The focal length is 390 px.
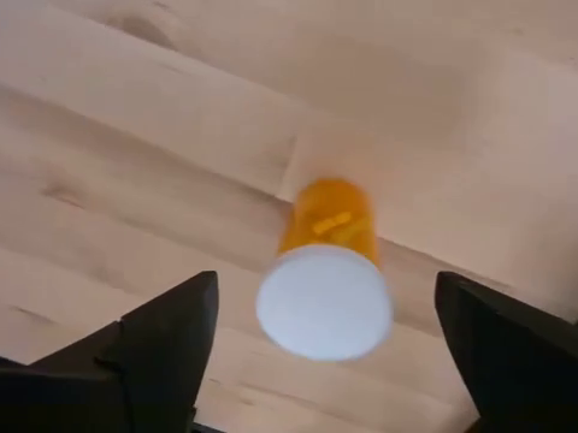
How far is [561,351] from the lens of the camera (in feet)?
0.205

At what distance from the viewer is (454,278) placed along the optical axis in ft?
0.322

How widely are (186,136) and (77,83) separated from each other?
51 mm

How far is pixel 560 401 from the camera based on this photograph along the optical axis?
0.206ft

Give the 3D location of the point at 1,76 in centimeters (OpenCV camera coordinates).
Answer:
(-12.6, -6.1, 17.1)

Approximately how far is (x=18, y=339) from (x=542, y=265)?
305mm

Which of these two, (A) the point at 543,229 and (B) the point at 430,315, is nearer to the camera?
(A) the point at 543,229

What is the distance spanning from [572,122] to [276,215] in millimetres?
124

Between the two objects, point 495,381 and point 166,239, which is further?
point 166,239

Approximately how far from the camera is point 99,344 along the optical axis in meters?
0.065

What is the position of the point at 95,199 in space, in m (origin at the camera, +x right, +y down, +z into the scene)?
(-0.094, -0.008, 0.192)

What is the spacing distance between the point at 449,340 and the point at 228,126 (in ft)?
0.387

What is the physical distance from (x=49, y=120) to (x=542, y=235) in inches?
8.83

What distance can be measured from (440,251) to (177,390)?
13.6cm

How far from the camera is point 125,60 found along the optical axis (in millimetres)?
160

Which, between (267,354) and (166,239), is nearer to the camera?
(166,239)

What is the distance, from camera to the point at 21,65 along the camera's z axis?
16.8 cm

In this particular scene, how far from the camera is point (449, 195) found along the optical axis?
16.5 cm

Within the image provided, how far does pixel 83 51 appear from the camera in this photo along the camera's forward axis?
6.32 inches

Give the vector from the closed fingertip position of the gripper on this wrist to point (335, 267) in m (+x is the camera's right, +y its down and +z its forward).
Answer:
(0.002, -0.004, 0.005)

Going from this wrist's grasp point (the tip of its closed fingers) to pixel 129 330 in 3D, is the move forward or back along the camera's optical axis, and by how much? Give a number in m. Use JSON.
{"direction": "back", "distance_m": 0.039}

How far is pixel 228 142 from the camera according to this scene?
0.556 ft

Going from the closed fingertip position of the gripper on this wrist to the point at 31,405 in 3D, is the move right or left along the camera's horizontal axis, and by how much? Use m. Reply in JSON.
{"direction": "left", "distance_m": 0.039}

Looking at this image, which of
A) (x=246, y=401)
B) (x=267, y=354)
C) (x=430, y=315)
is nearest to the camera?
(x=430, y=315)

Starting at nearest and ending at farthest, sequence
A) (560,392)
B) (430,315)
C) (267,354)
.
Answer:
(560,392)
(430,315)
(267,354)

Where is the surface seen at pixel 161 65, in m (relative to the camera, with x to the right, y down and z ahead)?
(-0.051, -0.061, 0.159)

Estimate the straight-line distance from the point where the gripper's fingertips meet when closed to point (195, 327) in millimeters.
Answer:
40
